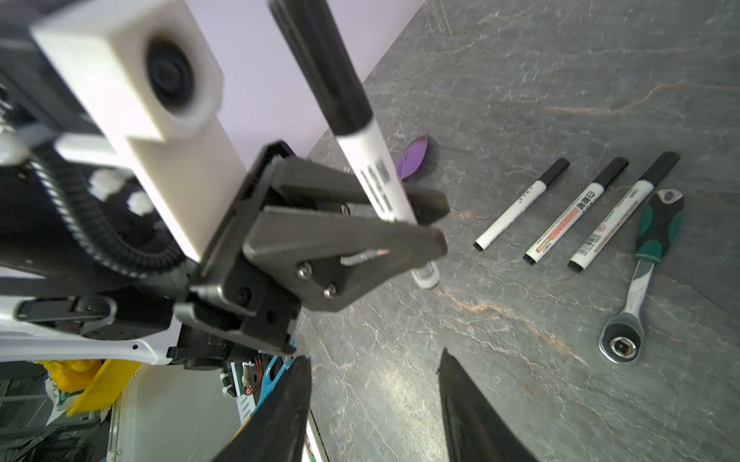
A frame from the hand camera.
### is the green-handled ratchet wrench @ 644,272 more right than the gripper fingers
yes

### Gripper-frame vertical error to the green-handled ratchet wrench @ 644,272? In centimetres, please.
4.9 down

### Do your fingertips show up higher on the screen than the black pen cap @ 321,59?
no

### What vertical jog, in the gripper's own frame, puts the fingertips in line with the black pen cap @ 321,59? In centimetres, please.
9.3 up

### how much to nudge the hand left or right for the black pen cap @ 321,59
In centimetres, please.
1.3 left

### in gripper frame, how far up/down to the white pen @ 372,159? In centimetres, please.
6.9 up

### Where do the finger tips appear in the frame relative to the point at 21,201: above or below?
below

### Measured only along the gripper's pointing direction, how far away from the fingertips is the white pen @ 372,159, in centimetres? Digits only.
1.8

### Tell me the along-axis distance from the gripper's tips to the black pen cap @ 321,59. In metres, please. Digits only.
0.010

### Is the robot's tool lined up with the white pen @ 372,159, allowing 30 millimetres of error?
no

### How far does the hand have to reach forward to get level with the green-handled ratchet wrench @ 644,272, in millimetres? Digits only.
126

